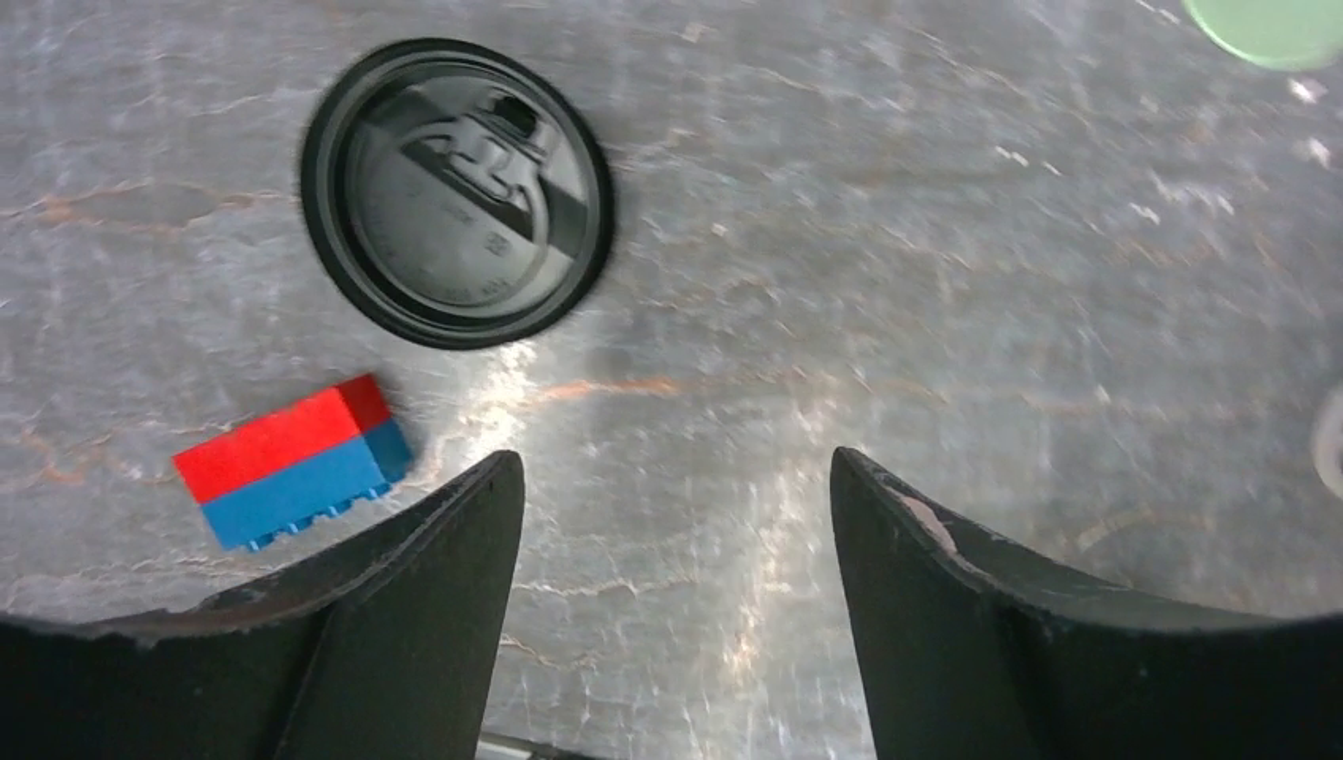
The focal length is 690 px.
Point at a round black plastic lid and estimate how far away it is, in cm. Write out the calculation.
Position in the image: (455, 174)
Opposite edges: (350, 299), (557, 92)
Span in pixels = sqrt((557 - 350)^2 + (299 - 92)^2) = 293 px
Real span ≈ 9.4 cm
Depth = focal length * real span / span in pixels = 690 * 9.4 / 293 = 22.1 cm
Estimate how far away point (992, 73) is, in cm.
26.2
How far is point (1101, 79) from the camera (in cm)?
26.5
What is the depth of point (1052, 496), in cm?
29.0
